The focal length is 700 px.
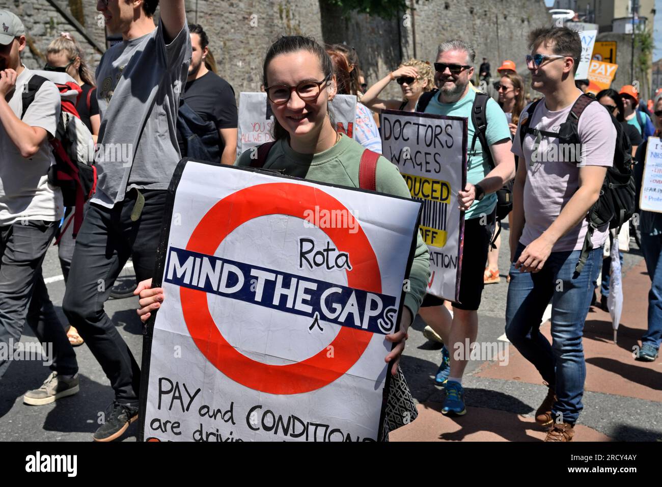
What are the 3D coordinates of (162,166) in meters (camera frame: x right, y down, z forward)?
(-0.84, -0.38, 3.47)

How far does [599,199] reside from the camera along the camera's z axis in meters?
3.71

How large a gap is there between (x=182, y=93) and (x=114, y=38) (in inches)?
28.2

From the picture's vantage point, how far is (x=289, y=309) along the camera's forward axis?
213 centimetres

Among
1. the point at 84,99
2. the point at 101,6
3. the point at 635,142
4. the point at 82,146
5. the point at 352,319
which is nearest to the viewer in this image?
the point at 352,319

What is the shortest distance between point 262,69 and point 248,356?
1061mm

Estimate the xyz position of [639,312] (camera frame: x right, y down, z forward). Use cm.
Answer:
(292, 65, 661)

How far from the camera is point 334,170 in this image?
91.4 inches

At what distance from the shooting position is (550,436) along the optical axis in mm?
3713

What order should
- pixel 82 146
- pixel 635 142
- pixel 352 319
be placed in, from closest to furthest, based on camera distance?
1. pixel 352 319
2. pixel 82 146
3. pixel 635 142

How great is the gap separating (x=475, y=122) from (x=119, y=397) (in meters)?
2.61

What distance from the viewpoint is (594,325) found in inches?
242

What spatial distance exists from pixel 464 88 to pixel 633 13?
42369mm

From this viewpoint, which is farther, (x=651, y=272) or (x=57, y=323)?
(x=651, y=272)

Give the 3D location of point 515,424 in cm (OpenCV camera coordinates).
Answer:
(109, 107, 412)

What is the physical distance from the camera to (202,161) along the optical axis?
7.31 ft

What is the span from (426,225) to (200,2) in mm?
19774

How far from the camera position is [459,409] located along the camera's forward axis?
165 inches

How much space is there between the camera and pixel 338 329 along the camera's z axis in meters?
2.10

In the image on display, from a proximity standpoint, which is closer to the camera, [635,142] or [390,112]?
[390,112]

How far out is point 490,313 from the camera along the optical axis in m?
6.45

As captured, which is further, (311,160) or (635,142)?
(635,142)

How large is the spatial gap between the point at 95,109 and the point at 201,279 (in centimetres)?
353
